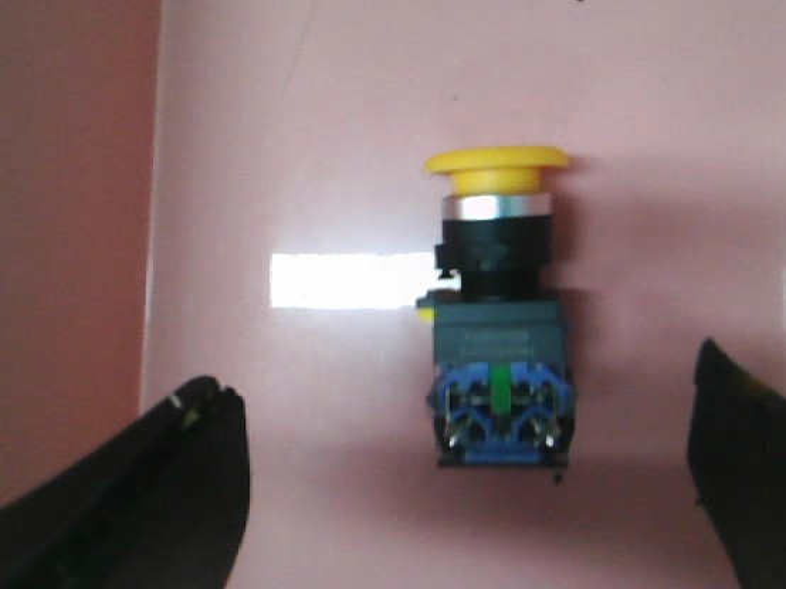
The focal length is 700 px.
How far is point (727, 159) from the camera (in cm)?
19.8
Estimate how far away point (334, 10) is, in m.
0.210
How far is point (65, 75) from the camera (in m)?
0.185
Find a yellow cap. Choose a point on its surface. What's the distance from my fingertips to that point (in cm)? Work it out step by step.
Where the fingertips would meet: pixel (467, 423), depth ~ 11.7 cm
Yellow cap: pixel (490, 169), depth ~ 17.0 cm
Ahead = object depth - fingertip depth = 17.0 - 11.7 = 5.3 cm
Right of the fingertips ~ 0.7 cm
Down from the fingertips ~ -4.7 cm
Distance = sqrt(ahead**2 + right**2 + down**2) = sqrt(5.3**2 + 0.7**2 + (-4.7)**2) = 7.1 cm
